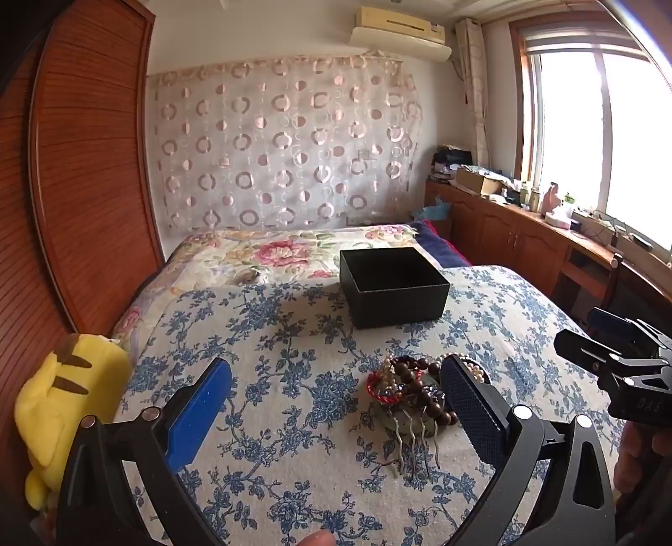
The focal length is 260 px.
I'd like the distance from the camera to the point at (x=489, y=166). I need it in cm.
176.4 centimetres
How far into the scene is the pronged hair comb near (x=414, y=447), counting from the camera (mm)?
186 millimetres
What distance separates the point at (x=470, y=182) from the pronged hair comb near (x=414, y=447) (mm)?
1942 millimetres
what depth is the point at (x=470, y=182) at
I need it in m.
1.626 metres
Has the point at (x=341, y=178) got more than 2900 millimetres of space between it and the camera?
No
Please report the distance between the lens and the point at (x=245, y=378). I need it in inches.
10.0 inches
